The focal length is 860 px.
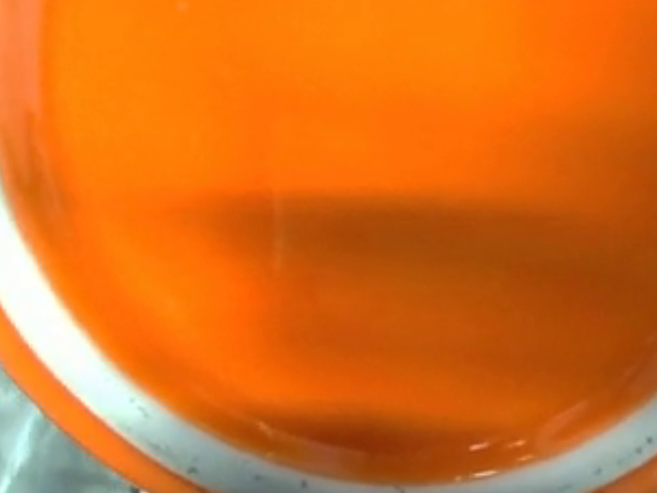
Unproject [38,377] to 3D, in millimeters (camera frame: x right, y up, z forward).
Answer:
(-29, -14, 92)

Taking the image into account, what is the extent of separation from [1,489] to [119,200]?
134mm

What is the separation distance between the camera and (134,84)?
0.094 m

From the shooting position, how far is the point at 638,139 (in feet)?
0.284

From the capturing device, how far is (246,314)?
0.311ft

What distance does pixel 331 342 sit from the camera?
93 millimetres

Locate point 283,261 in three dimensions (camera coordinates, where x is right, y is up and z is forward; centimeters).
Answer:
(-0.5, -0.2, 9.4)

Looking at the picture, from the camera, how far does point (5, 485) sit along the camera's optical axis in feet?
0.666

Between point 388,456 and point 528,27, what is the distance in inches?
1.85

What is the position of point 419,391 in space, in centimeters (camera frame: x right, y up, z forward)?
(1.0, -1.6, 9.2)

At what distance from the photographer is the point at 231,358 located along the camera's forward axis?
0.095 metres

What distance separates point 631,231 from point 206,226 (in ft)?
0.148

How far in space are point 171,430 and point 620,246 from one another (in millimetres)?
50

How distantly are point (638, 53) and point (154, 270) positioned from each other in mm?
56

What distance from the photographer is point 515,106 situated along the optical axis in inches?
3.50

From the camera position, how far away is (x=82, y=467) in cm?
19.9

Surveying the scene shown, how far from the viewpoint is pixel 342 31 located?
0.298 feet

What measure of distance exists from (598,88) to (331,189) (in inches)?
1.17
